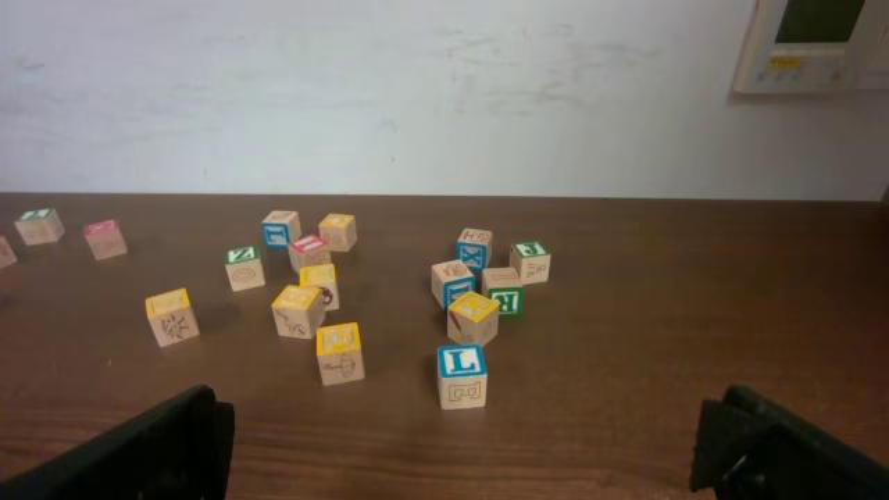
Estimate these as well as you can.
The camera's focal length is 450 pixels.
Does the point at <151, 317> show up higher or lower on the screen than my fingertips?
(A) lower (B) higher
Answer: (B)
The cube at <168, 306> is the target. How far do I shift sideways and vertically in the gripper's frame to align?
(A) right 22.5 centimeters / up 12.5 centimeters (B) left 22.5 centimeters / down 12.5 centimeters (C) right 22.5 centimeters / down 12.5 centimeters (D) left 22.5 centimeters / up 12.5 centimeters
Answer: (B)
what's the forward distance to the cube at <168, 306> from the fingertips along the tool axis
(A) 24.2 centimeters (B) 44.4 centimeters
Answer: (A)
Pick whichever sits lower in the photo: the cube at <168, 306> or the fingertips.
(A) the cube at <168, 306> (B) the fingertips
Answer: (B)
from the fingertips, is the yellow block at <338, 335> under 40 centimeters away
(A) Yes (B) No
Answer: (A)
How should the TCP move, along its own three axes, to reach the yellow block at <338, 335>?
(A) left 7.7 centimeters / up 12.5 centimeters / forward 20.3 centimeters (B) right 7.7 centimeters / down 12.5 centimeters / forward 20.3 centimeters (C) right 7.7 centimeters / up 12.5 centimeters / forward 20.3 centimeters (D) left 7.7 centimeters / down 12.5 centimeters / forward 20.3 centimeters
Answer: (D)
